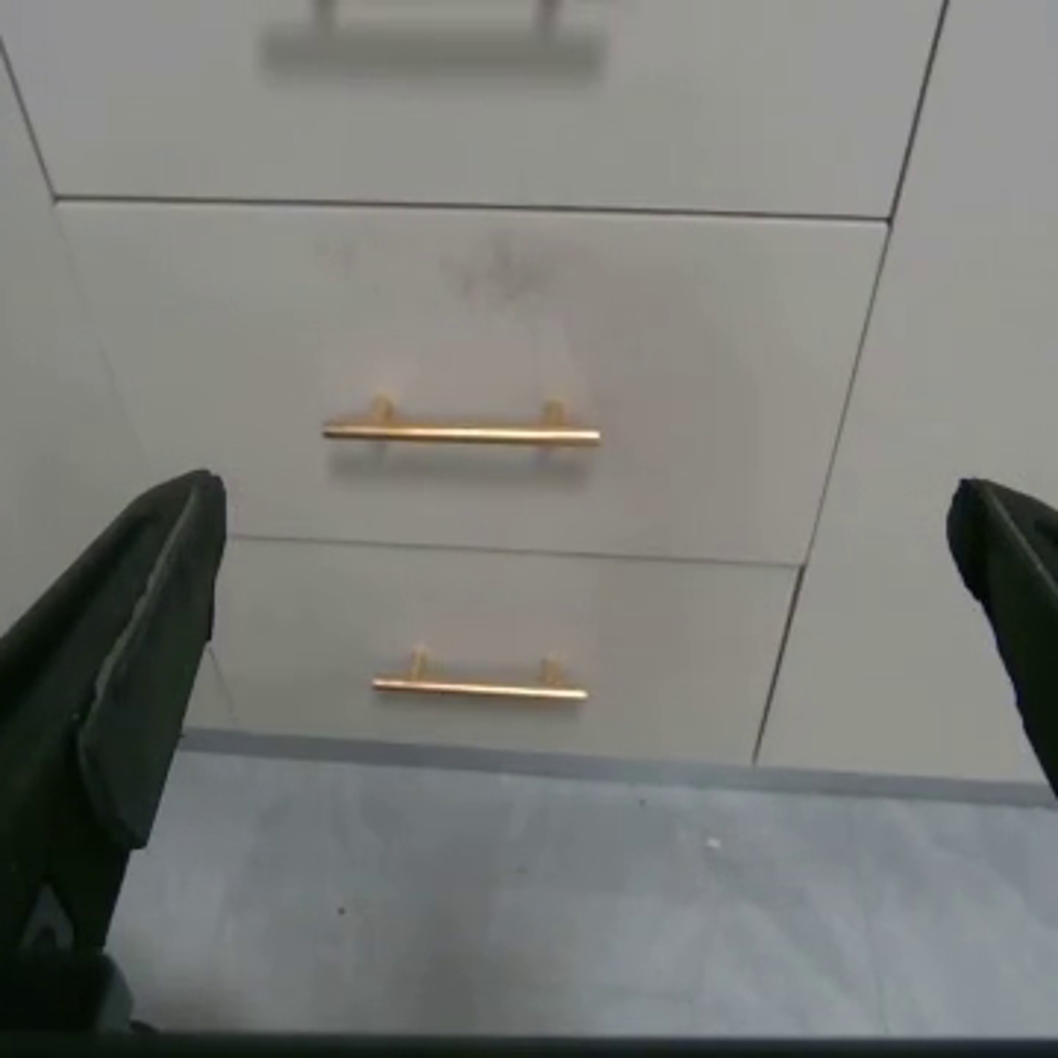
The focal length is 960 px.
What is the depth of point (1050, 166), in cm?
41.6
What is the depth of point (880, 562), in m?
0.590
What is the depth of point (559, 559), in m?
0.605
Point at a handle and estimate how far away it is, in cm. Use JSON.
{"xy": [395, 686], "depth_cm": 69.3}
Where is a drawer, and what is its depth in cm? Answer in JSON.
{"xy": [683, 104], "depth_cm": 40.8}
